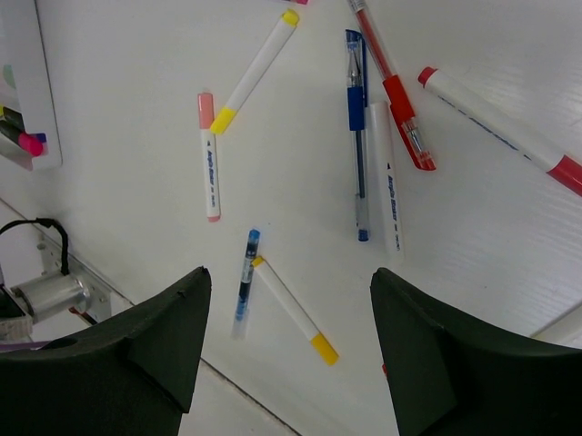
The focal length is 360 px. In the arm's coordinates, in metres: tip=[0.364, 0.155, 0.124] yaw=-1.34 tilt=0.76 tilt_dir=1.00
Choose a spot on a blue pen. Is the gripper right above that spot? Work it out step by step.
Blue pen: pixel (355, 41)
Spot straight below the gripper: (394, 200)
Error right in the image ~ -0.035 m
Error up in the image ~ 0.105 m
Image right, in the arm's axes = (cos(yaw), sin(yaw)) = (cos(-1.34), sin(-1.34)) = (0.229, -0.973)
Image up, in the arm's axes = (-sin(yaw), cos(yaw)) = (0.973, 0.229)
Move = error right * image right + error up * image up = -0.035 * (0.229, -0.973) + 0.105 * (0.973, 0.229) = (0.094, 0.058) m
Target = tip + move = (0.364, 0.155) + (0.094, 0.058) = (0.458, 0.213) m
Distance to move = sqrt(0.094**2 + 0.058**2) = 0.110 m
Lined up (within 0.02 m)? 0.110 >= 0.02, so no
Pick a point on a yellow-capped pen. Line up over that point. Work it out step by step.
Yellow-capped pen: pixel (261, 268)
Spot straight below the gripper: (394, 200)
Error right in the image ~ -0.122 m
Error up in the image ~ -0.086 m
Image right, in the arm's axes = (cos(yaw), sin(yaw)) = (cos(-1.34), sin(-1.34)) = (0.229, -0.973)
Image up, in the arm's axes = (-sin(yaw), cos(yaw)) = (0.973, 0.229)
Move = error right * image right + error up * image up = -0.122 * (0.229, -0.973) + (-0.086) * (0.973, 0.229) = (-0.112, 0.099) m
Target = tip + move = (0.364, 0.155) + (-0.112, 0.099) = (0.252, 0.254) m
Distance to move = sqrt((-0.112)**2 + 0.099**2) = 0.149 m
Lined up already (within 0.02 m)? 0.149 >= 0.02, so no
